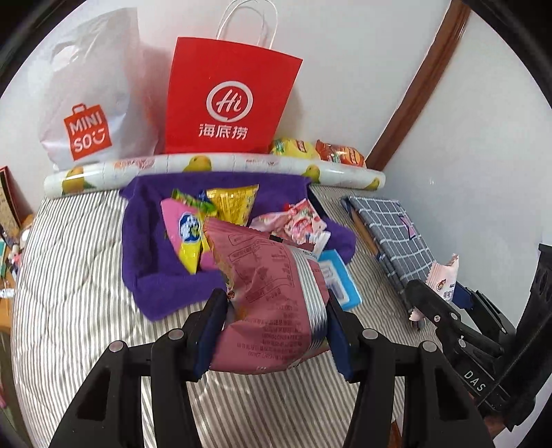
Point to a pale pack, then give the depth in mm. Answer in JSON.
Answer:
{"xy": [444, 279], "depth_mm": 118}

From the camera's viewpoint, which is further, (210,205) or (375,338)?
(210,205)

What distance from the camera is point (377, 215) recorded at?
1.510 feet

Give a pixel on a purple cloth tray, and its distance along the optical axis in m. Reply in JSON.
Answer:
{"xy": [147, 254], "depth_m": 0.242}

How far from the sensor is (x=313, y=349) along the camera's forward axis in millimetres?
93

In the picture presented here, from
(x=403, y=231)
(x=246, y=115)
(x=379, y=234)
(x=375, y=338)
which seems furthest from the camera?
(x=403, y=231)

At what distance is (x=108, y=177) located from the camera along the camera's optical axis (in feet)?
0.900

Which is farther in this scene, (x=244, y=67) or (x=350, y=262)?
(x=350, y=262)

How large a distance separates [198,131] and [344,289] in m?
0.368

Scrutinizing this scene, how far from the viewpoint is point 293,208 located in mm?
359

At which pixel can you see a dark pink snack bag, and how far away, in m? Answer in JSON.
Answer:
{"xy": [273, 304], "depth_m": 0.092}

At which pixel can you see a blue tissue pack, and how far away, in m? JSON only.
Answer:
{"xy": [340, 279], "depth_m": 0.267}

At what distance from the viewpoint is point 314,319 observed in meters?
0.092

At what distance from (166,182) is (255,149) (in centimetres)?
19.9

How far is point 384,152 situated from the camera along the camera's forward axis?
2.136ft

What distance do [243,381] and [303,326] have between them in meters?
0.177

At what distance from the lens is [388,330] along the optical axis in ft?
0.997

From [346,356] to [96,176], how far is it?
413mm

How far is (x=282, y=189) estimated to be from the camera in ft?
1.393

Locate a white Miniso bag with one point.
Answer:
(89, 104)

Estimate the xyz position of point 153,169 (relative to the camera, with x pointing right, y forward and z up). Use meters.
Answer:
(-0.202, 0.308, 0.121)

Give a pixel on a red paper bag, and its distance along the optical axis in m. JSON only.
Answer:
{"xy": [227, 100], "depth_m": 0.312}

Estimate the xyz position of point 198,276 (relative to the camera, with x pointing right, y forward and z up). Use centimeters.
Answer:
(-8.5, 23.4, -4.3)
